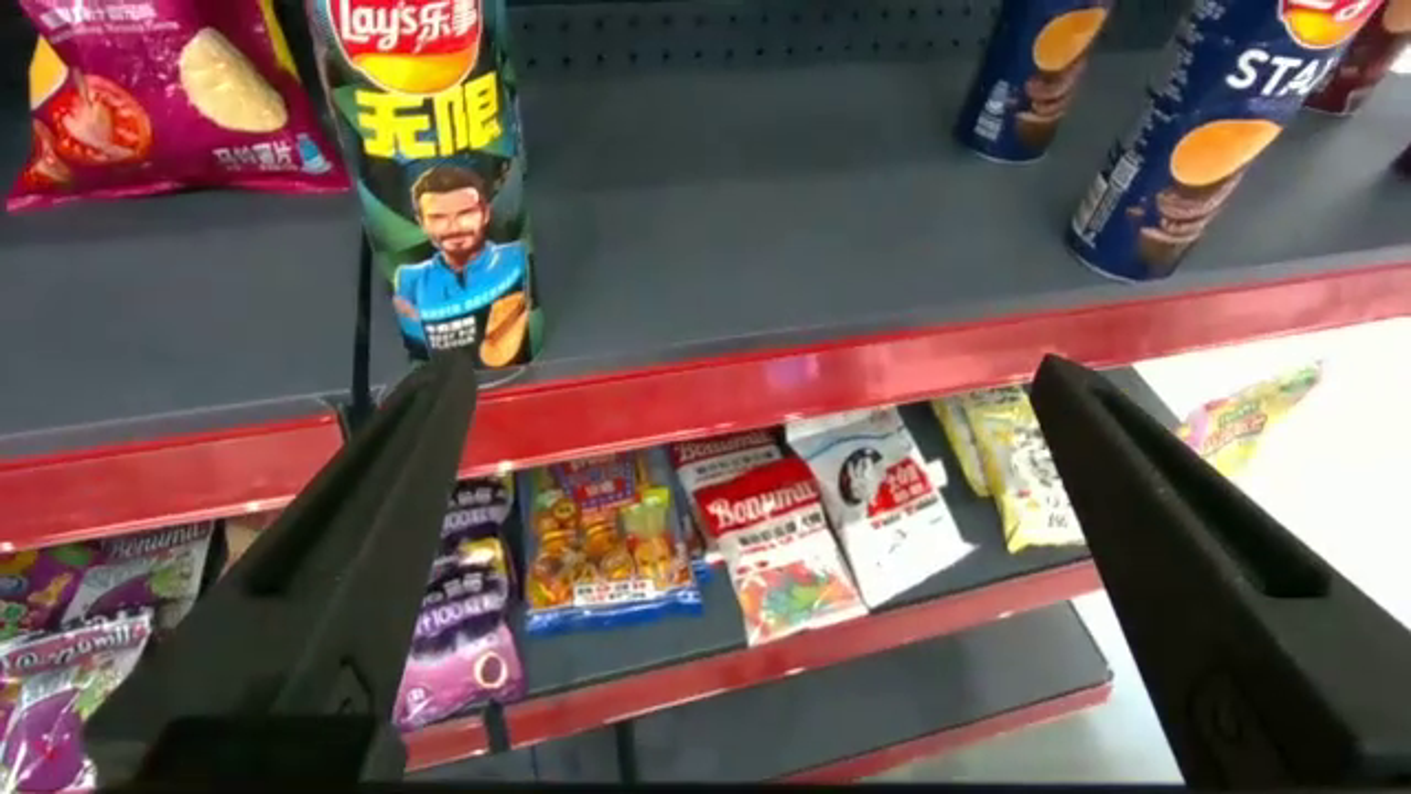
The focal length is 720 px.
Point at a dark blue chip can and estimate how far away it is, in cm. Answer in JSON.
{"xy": [1030, 117], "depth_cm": 47.3}
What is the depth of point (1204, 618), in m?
0.08
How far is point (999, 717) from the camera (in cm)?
110.4
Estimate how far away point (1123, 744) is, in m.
1.18
